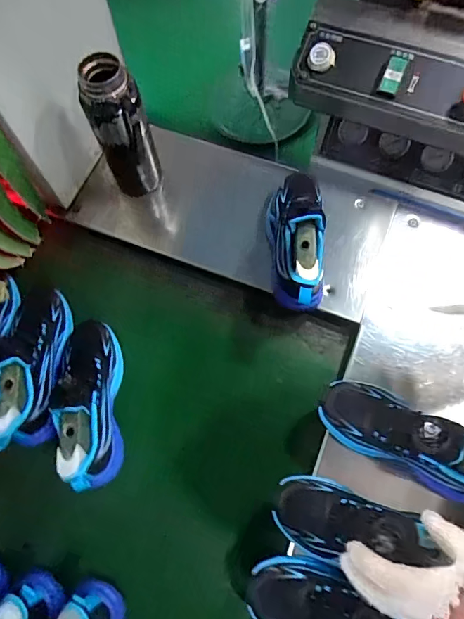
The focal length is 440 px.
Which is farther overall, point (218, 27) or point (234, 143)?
point (234, 143)

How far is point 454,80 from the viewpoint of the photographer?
64.2 cm

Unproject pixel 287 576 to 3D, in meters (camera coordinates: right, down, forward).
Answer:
(0.065, 0.311, 0.510)

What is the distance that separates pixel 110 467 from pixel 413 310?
0.51 meters

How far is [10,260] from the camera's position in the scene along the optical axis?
681 mm

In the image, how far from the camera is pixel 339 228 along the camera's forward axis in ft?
2.41

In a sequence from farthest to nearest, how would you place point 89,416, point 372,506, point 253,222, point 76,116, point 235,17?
point 235,17 > point 253,222 > point 76,116 > point 89,416 > point 372,506

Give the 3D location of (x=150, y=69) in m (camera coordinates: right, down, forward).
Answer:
(-0.306, -0.902, 1.650)

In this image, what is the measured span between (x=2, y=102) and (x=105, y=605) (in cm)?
71.6

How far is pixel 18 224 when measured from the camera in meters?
0.70

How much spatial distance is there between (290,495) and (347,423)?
116mm

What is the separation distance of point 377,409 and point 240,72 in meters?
1.44

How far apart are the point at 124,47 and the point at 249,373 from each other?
1.47 metres

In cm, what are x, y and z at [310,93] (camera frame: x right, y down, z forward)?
(12.2, -33.6, 68.1)

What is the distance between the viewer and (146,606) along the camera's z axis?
647 millimetres

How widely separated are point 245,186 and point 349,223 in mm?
216

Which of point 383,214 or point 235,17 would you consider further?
point 235,17

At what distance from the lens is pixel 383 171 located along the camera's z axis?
868mm

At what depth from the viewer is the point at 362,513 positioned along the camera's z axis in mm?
508

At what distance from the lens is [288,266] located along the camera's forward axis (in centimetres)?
62.7

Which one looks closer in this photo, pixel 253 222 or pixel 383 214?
pixel 383 214

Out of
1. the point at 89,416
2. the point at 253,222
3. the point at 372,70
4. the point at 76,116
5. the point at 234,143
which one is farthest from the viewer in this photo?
the point at 234,143

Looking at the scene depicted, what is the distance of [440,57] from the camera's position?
0.64 metres
